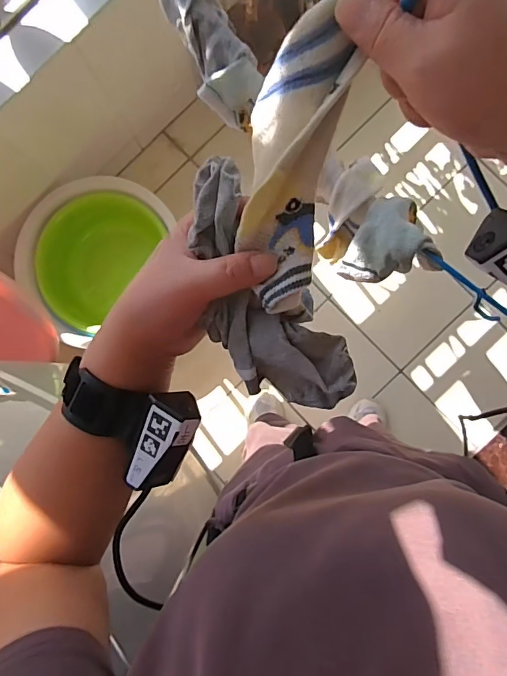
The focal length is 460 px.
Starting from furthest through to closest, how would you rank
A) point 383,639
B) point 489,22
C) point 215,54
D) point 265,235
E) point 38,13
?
point 38,13, point 215,54, point 265,235, point 383,639, point 489,22

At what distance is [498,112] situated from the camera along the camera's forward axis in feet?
0.63

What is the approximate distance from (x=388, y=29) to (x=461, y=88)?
0.04m

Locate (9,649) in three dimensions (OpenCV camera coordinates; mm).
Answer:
(-135, 172, 249)

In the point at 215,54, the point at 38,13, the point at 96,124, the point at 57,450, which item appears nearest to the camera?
the point at 57,450

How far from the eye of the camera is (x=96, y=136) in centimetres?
129.4

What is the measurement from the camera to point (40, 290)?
4.203ft

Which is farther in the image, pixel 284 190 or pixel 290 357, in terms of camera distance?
pixel 290 357

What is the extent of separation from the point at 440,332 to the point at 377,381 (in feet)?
0.78

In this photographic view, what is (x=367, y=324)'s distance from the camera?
54.28 inches

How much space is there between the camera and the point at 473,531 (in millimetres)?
238

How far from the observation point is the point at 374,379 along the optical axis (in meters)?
1.37

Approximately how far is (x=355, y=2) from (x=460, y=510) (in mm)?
263

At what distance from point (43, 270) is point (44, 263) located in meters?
0.02

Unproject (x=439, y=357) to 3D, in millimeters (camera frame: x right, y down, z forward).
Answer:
(556, 59, 1361)

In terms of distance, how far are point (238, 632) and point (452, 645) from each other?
0.10 metres

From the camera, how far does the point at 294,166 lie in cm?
24.9

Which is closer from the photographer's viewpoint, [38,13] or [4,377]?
[4,377]

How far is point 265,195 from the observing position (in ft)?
0.83

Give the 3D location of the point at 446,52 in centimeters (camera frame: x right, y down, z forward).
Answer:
(7.9, -11.6, 18.9)

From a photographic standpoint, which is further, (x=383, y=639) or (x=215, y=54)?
(x=215, y=54)

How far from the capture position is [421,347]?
53.70 inches

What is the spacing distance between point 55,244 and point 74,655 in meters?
1.18
